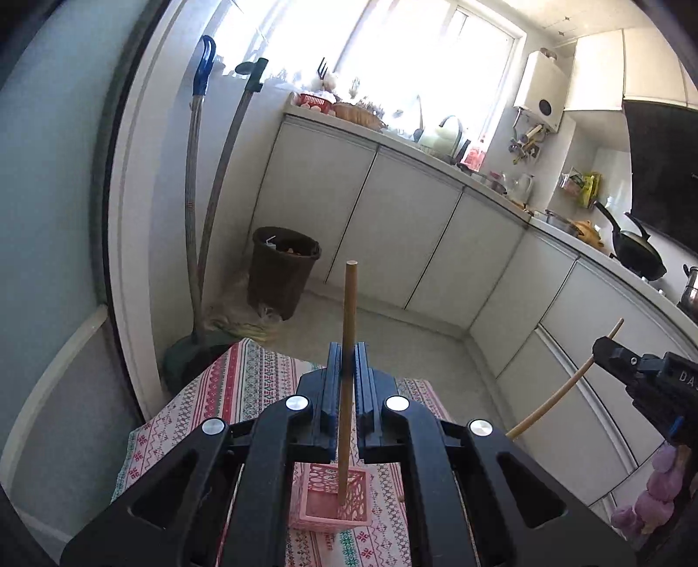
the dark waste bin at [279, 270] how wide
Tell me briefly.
The width of the dark waste bin at [279, 270] is 21cm.
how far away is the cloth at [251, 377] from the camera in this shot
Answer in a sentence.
The distance between the lens and the cloth at [251, 377] is 43cm.
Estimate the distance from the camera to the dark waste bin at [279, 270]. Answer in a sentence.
The camera is separated from the dark waste bin at [279, 270] by 88cm.
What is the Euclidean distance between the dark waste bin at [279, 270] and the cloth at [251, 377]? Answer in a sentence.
Going straight from the dark waste bin at [279, 270] to the cloth at [251, 377] covers 50cm.
